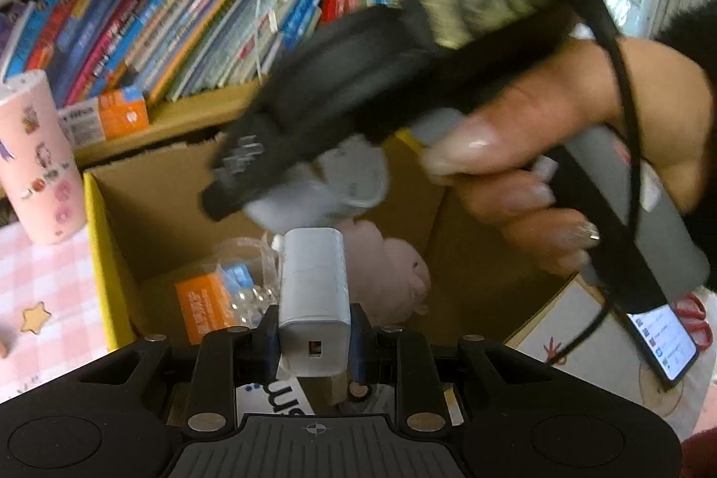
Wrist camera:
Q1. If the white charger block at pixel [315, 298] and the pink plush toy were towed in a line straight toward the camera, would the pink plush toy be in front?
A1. no

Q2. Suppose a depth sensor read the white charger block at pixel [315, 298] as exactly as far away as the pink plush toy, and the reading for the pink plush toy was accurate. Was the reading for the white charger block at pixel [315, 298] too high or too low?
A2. too high

